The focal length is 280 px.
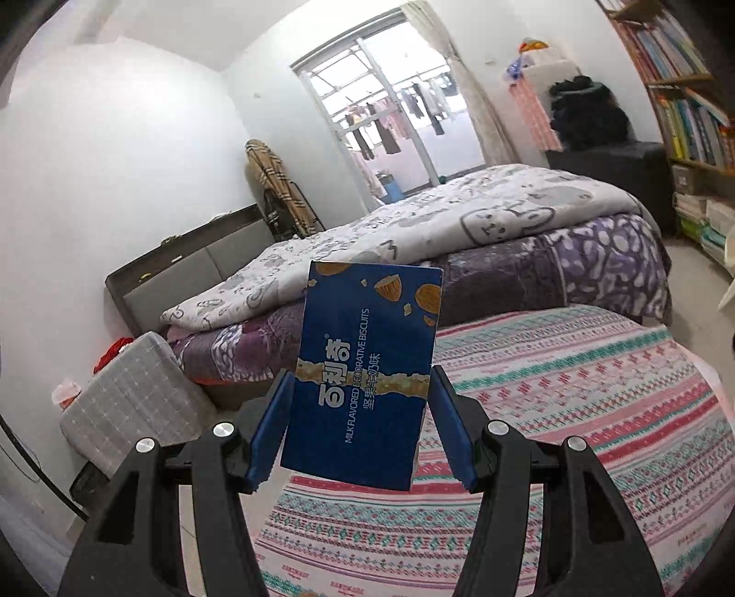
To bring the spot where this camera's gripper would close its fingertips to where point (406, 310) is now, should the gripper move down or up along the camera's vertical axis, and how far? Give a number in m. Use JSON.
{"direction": "up", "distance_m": 0.033}

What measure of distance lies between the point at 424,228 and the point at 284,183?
7.488 feet

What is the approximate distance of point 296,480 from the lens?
0.35 meters

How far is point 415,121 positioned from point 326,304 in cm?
272.9

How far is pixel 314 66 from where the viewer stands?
2.04 m

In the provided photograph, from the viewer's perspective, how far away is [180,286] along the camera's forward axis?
1.49 m

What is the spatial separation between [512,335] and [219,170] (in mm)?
2576

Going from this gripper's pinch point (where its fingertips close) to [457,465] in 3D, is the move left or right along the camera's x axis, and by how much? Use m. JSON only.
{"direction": "right", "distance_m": 0.029}

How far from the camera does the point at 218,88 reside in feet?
7.13

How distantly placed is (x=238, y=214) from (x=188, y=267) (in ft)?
2.52

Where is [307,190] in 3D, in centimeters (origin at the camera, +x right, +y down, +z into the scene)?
(-55.6, -116.4, 268.4)

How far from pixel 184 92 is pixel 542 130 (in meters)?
3.19

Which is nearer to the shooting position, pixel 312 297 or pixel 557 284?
pixel 312 297

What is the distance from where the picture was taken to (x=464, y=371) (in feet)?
1.29

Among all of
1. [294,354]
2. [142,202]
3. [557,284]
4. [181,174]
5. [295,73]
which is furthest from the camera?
[295,73]

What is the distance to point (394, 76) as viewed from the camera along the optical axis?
1.99 m

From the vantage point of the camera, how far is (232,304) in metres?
1.03

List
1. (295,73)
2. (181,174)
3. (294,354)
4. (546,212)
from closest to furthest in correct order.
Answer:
(546,212) → (294,354) → (181,174) → (295,73)

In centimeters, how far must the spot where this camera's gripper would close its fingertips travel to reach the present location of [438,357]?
36.1

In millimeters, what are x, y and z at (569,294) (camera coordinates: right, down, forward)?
(385, -20, 423)

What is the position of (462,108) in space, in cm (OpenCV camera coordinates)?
(91.1, -177.7, 198.7)

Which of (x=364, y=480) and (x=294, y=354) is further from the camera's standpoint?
(x=294, y=354)

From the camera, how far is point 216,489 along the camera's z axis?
0.05 m

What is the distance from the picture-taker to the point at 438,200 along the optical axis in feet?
3.83

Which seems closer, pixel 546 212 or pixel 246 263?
pixel 546 212

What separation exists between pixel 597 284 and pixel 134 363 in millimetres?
1508

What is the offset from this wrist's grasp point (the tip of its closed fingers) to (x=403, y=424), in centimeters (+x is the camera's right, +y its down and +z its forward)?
(1.5, 0.9, -3.3)
